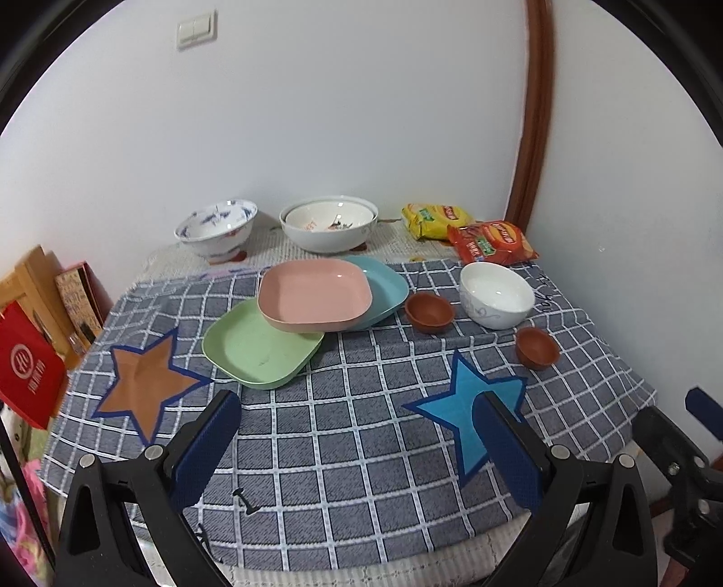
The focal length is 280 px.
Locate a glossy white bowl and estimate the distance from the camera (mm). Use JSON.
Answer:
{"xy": [497, 294], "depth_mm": 410}

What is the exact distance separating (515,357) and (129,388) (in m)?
0.536

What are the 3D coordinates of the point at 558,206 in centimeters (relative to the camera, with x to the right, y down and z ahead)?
(51.8, -27.8, 53.5)

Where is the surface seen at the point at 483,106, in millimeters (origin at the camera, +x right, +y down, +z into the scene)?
(311, -513, 489)

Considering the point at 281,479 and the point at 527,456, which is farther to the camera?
the point at 281,479

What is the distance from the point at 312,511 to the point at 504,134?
85.1cm

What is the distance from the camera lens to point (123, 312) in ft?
1.260

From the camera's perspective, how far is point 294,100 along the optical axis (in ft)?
1.448

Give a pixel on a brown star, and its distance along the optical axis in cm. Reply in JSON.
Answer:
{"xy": [143, 384], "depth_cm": 28.1}

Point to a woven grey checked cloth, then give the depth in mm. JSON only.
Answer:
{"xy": [339, 452], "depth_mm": 253}

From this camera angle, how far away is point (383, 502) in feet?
0.701

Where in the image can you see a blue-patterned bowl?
[217,228]

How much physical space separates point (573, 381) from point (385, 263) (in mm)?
374

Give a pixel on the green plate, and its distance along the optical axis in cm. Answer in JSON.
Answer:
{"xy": [258, 346], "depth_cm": 34.5}

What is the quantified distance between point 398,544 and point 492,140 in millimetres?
818

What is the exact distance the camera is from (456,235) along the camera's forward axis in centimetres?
50.7

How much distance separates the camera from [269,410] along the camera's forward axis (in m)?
0.286

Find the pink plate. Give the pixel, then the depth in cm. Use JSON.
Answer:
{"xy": [314, 294], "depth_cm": 38.3}

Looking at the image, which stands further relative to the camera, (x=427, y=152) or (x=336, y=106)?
(x=427, y=152)

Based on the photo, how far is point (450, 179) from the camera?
24.43 inches

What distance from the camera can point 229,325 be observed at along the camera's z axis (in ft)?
1.165

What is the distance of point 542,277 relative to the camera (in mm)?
499

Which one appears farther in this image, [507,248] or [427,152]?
[427,152]
